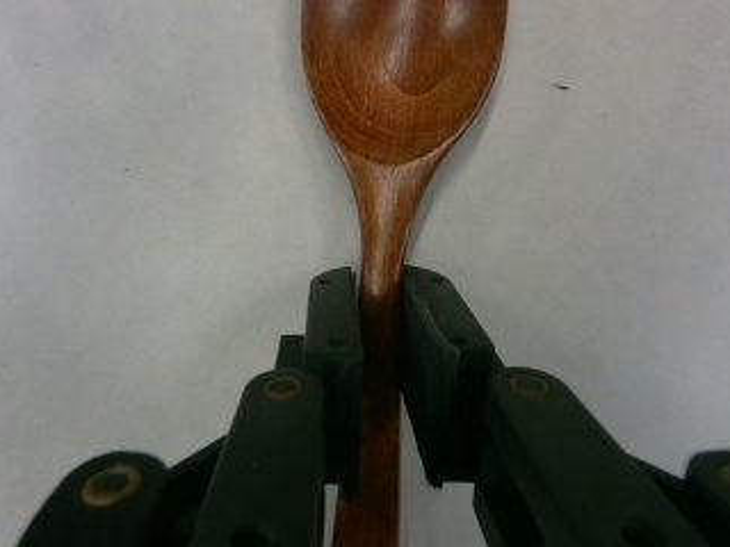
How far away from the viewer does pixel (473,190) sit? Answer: 113 mm
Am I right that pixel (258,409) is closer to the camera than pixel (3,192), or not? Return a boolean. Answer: true
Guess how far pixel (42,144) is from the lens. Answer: 108 mm
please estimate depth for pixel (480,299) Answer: 112 mm
